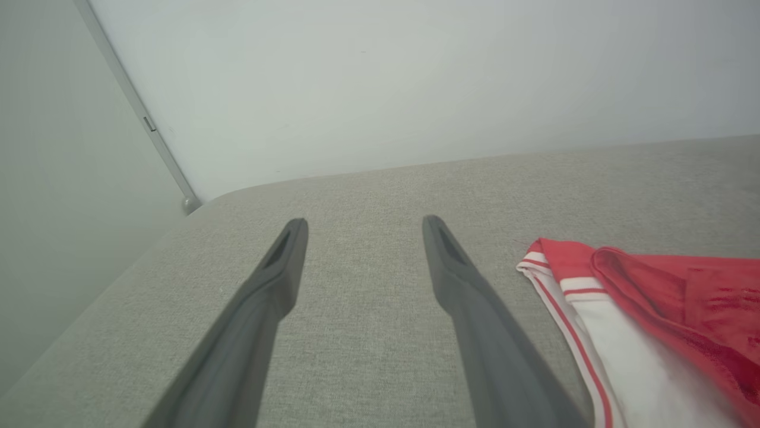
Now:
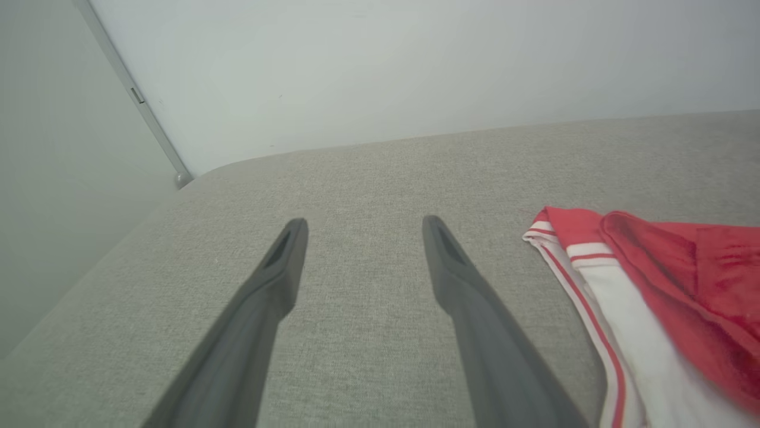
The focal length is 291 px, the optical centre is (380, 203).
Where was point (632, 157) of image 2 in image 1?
[624, 187]
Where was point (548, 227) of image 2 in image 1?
[542, 258]
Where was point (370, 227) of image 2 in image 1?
[369, 257]
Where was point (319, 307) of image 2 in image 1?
[318, 339]
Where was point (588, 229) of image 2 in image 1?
[580, 262]
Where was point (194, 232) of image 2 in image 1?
[200, 260]
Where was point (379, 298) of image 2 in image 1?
[376, 330]
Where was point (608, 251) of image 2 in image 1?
[599, 286]
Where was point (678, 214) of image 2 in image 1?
[669, 245]
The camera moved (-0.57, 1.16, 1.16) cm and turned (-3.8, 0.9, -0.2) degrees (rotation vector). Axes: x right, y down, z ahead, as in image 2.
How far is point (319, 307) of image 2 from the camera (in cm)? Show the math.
Match in image 1: (318, 339)
Lens distortion: small
Corrected for the turn = (318, 339) rotated by (3.8, -0.9, 0.2) degrees = (315, 316)
Disparity in y = 316 - 307 = 9 px, too small to triangulate
Estimated depth ~ 21.1 cm
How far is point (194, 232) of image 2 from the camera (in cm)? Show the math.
Match in image 1: (200, 260)
Lens distortion: small
Corrected for the turn = (200, 260) rotated by (3.8, -0.9, 0.2) degrees = (195, 240)
Disparity in y = 240 - 232 = 8 px, too small to triangulate
Estimated depth ~ 32.3 cm
